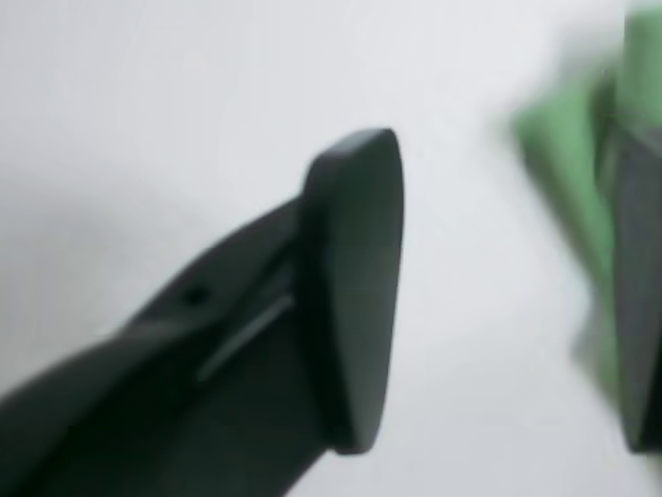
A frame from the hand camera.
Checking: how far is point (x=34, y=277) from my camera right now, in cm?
35.3
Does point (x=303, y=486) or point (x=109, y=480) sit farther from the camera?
point (x=303, y=486)
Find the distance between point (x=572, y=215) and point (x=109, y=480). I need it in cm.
24.3
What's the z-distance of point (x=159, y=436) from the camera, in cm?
7.6
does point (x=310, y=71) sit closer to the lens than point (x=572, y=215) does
No
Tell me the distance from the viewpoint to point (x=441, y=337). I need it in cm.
28.9
